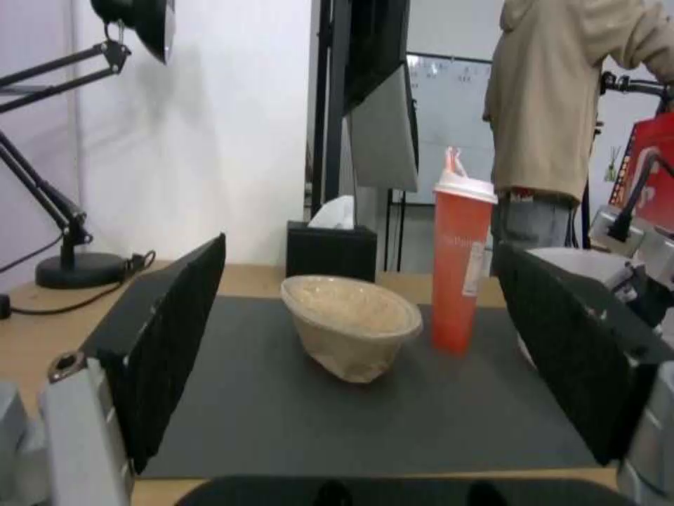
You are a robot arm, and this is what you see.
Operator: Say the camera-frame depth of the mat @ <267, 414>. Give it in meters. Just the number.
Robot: 0.359
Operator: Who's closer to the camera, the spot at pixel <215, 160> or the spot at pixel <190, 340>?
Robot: spot at pixel <190, 340>
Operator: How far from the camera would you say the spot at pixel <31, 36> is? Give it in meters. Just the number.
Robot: 0.733
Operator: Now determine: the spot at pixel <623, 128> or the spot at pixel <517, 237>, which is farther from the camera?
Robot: spot at pixel <623, 128>
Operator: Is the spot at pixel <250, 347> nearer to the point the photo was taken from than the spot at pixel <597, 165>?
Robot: Yes
